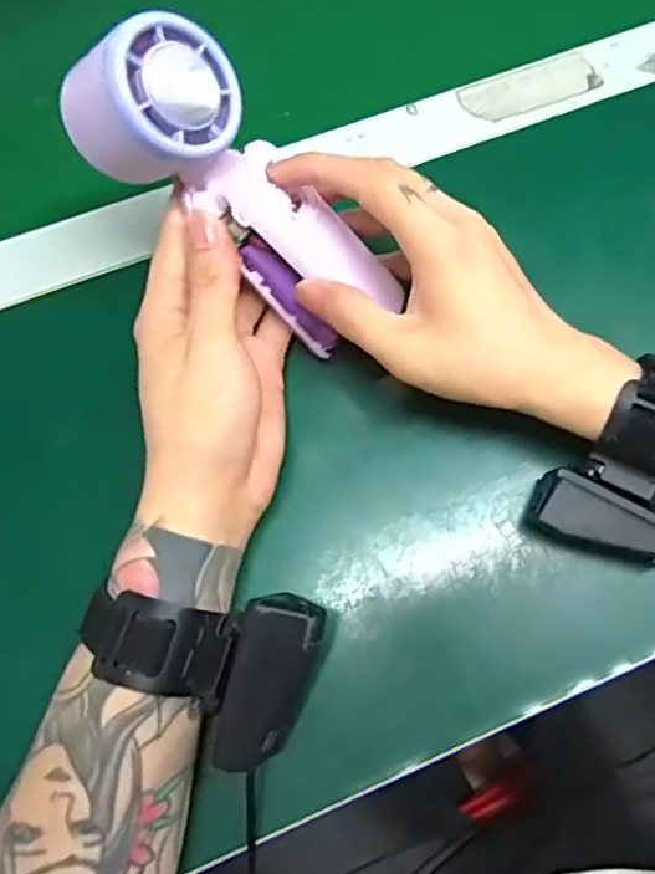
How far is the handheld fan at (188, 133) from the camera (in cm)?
32.0
